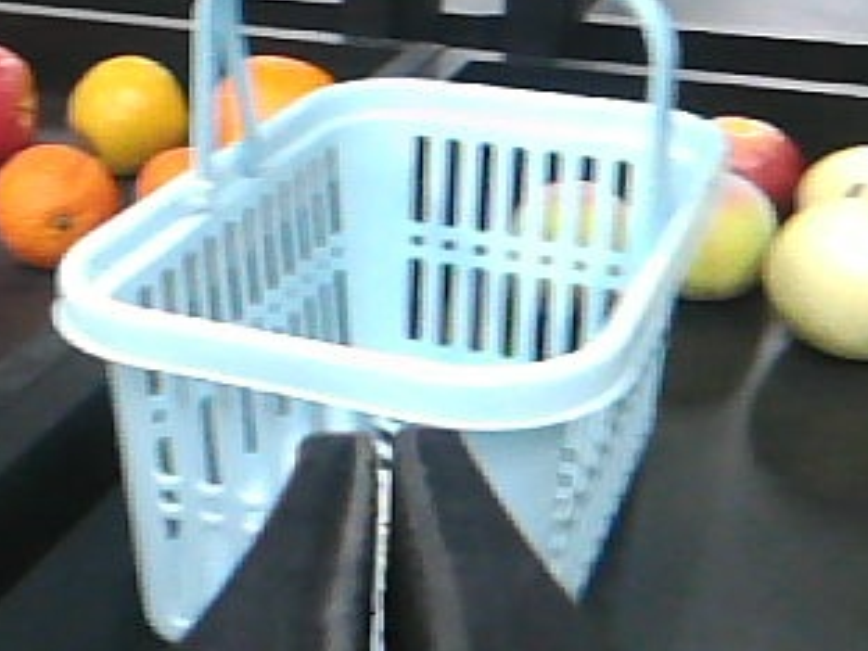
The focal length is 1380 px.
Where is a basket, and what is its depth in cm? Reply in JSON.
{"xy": [418, 251], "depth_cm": 68.9}
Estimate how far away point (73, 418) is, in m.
0.56
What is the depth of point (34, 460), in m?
0.53
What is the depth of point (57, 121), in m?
1.10
